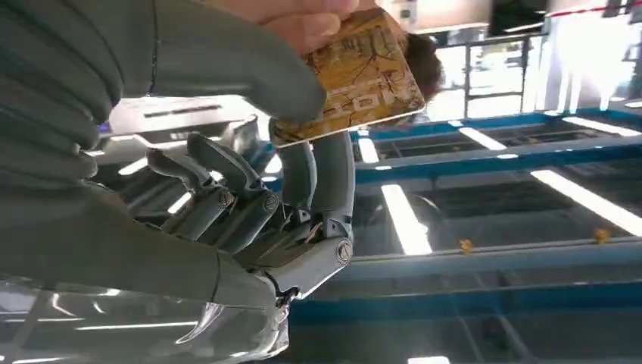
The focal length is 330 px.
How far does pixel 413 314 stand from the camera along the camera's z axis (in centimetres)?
226.5

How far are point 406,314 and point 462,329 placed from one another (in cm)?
36.6

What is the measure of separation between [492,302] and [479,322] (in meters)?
0.157

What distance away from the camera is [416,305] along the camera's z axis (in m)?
2.233

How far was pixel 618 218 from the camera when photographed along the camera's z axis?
2.339m

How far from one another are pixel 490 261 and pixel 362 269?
0.864 m

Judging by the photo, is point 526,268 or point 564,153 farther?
point 564,153

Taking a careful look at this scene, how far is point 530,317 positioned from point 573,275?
15.62 inches

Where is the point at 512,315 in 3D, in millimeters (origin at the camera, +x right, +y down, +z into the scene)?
(1230, 840, 2088)

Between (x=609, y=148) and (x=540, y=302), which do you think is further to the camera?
(x=609, y=148)

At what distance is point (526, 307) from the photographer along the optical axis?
81.98 inches

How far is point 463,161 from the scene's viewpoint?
3699 mm

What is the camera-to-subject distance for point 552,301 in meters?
2.022

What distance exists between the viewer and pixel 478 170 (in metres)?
3.740

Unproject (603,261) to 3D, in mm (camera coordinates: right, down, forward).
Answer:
(1769, 481, 2031)

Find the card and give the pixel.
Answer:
[355,73]

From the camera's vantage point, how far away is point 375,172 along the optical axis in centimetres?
384.0

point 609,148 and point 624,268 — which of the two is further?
point 609,148
